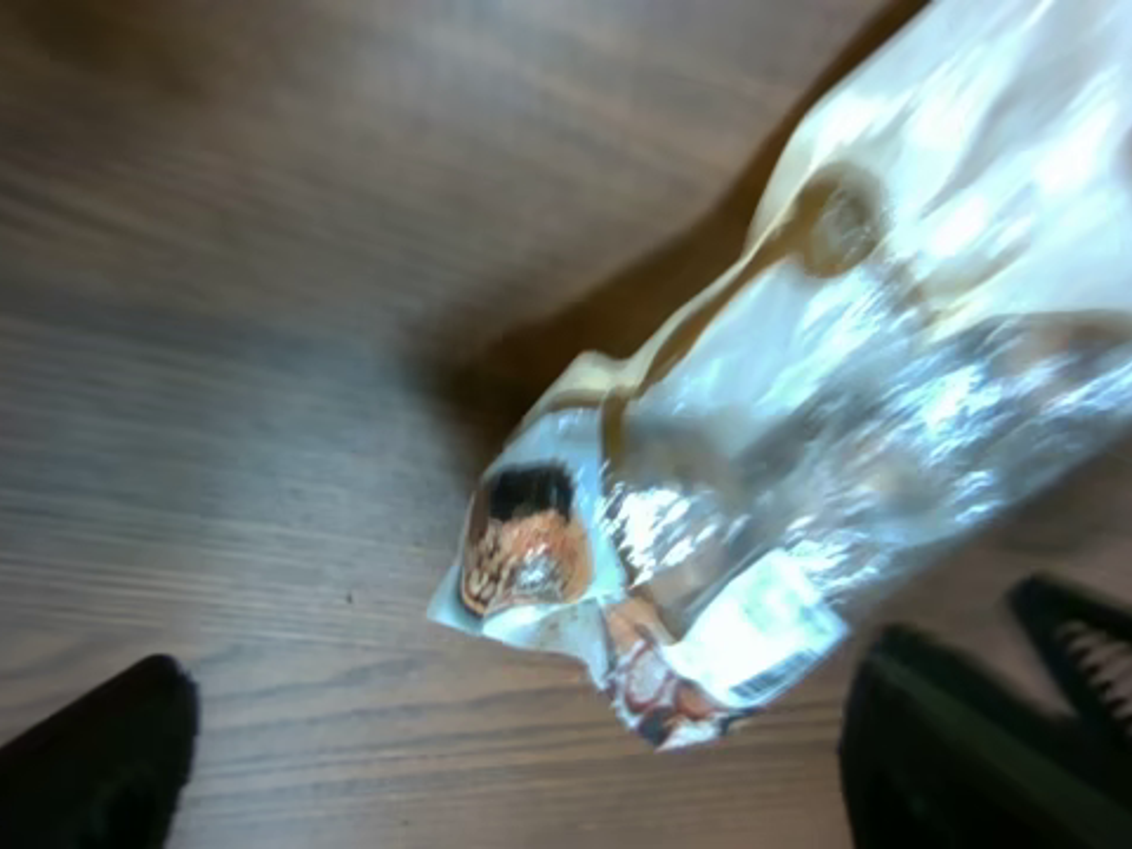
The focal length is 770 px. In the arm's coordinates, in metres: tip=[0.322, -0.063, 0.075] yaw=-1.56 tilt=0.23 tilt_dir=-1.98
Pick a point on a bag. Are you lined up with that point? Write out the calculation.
Bag: pixel (857, 404)
Going straight down, the gripper lands at: (418, 374)
Gap right in the picture ≈ 0.098 m
Gap up in the picture ≈ -0.007 m
Picture right, in the arm's axes = (cos(yaw), sin(yaw)) = (cos(-1.56), sin(-1.56)) = (0.011, -1.000)
Picture up, in the arm's axes = (-sin(yaw), cos(yaw)) = (1.000, 0.011)
Move = gap right × picture right + gap up × picture up = 0.098 × (0.011, -1.000) + (-0.007) × (1.000, 0.011) = (-0.006, -0.098) m
New position = tip + move = (0.322, -0.063) + (-0.006, -0.098) = (0.316, -0.161) m
Length of the move = √((-0.006)² + (-0.098)²) = 0.098 m
Lined up (within 0.02 m)? 0.098 ≥ 0.02, so no
